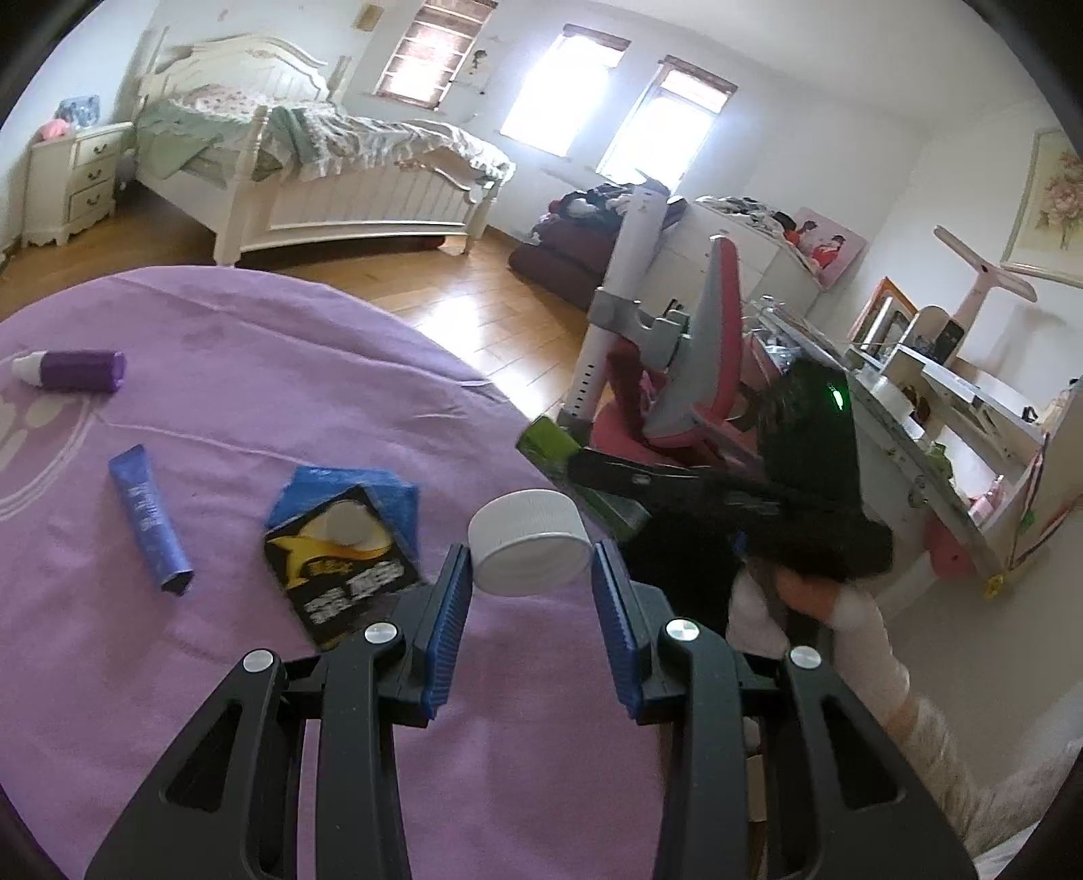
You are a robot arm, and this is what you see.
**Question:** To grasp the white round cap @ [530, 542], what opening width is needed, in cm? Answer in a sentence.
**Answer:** A gripper closing on the white round cap @ [530, 542] needs an opening of about 3.3 cm.

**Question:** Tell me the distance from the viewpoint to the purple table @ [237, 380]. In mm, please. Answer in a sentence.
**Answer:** The z-distance from the camera to the purple table @ [237, 380] is 217 mm.

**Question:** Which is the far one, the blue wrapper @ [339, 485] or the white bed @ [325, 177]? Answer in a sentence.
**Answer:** From the camera's viewpoint, the farther of the blue wrapper @ [339, 485] and the white bed @ [325, 177] is the white bed.

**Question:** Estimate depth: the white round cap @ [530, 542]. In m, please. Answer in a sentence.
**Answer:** Along the camera's viewing axis, the white round cap @ [530, 542] is 0.110 m out.

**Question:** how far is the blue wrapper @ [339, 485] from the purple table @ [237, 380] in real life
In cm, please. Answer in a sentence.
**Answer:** As the crow flies, the purple table @ [237, 380] to the blue wrapper @ [339, 485] is 12.0 cm.

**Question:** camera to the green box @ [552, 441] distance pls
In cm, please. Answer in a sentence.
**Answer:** The green box @ [552, 441] has a depth from the camera of 17.8 cm.

